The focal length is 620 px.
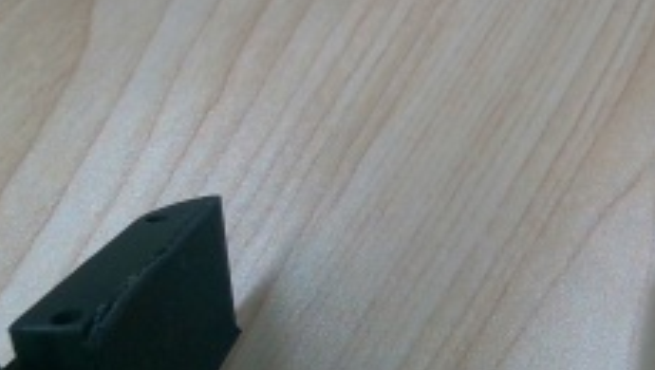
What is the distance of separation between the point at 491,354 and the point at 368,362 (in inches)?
0.78

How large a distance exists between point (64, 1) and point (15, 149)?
3.8 centimetres

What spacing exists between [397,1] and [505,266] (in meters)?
0.065

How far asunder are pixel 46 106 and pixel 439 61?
0.078 meters

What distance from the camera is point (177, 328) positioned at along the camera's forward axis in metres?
0.078

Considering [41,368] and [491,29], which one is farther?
[491,29]

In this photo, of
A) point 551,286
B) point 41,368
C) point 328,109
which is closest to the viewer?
point 41,368

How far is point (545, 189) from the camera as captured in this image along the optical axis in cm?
10.9

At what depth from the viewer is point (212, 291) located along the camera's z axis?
0.088 meters

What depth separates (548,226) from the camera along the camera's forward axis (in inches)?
4.15

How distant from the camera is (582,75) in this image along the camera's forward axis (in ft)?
0.396

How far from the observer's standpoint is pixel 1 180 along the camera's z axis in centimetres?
12.5

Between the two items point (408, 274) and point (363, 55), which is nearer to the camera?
point (408, 274)

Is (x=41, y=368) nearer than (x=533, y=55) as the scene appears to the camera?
Yes

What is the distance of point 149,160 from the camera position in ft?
0.404

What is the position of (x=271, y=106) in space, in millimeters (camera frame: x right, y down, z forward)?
(-10, -15, 126)

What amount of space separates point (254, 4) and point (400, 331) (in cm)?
7.9

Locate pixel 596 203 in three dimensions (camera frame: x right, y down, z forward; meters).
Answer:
(0.049, 0.003, 0.106)

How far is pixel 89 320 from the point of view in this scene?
0.064 metres

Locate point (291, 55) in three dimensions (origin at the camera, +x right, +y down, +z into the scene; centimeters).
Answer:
(-0.7, -2.6, 13.2)

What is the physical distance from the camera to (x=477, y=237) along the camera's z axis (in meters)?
0.106

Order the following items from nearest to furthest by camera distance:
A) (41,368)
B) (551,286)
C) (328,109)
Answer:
(41,368)
(551,286)
(328,109)

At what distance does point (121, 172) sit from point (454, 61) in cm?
6.8
